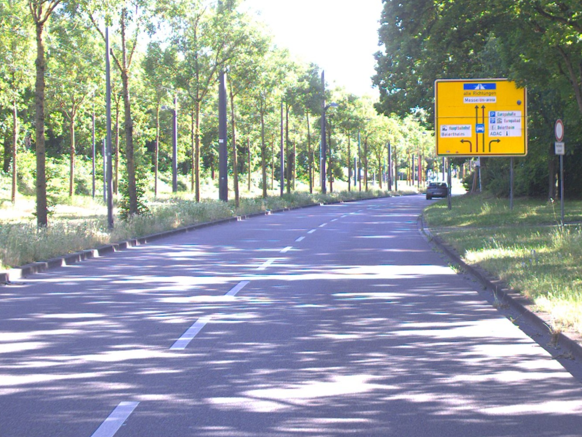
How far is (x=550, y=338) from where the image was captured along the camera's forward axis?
14182 mm

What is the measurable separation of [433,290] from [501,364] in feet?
25.9

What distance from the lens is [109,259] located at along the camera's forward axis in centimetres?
2719

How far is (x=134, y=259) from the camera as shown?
27.4 meters

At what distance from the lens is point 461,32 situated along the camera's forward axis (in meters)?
32.3

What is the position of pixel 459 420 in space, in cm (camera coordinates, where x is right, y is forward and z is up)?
(105, 949, -126)

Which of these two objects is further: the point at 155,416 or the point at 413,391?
the point at 413,391

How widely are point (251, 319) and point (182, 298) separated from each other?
2984 mm

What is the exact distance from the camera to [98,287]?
2024cm

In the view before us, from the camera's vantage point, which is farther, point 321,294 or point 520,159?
point 520,159

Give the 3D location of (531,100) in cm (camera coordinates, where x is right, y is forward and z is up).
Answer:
(921, 5787, 447)

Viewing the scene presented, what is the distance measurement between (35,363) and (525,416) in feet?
14.3

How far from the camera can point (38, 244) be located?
23.7 metres

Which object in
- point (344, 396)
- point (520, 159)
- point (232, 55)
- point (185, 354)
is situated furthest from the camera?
point (520, 159)

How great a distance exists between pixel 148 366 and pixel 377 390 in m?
2.11

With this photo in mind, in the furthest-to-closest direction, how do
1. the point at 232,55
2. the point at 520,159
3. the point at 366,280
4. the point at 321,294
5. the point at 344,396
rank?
the point at 520,159, the point at 232,55, the point at 366,280, the point at 321,294, the point at 344,396

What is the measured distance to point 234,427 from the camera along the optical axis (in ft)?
30.1

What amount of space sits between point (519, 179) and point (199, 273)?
46.3 metres

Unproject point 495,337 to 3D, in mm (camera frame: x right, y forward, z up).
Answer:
(1912, 14154, -1110)

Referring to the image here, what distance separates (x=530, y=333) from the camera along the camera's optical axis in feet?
48.2

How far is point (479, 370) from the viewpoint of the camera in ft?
38.7

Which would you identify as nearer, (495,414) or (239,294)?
(495,414)

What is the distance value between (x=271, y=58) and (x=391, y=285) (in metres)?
33.3
